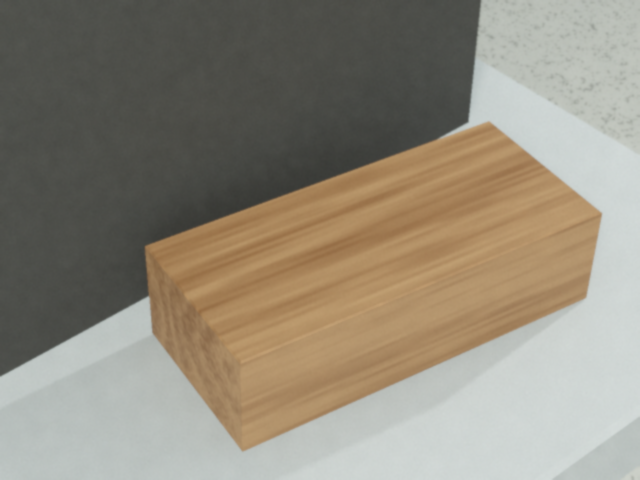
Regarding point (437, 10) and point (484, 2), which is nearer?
point (437, 10)

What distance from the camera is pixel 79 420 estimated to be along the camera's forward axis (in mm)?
389

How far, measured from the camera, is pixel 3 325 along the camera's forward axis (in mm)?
392

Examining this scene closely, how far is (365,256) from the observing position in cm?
39.2

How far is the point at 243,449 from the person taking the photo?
380 mm

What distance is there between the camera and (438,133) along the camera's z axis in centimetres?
49.5

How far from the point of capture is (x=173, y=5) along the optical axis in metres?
0.375

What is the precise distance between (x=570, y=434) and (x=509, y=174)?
8.3 cm

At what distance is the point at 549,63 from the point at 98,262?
1691 millimetres

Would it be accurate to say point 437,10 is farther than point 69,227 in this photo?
Yes

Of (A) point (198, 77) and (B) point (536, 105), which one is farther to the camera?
(B) point (536, 105)

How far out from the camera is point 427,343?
399 mm

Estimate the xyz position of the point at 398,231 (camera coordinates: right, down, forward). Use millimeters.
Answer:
(23, -2, 401)

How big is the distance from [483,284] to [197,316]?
8.3cm

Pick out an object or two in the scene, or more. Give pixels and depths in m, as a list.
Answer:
- block [367, 279]: 0.384 m

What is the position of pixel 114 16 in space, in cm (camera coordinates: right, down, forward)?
(-5.4, -5.8, 36.3)

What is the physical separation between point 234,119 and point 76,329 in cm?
7.8

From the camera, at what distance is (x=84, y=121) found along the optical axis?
374 millimetres
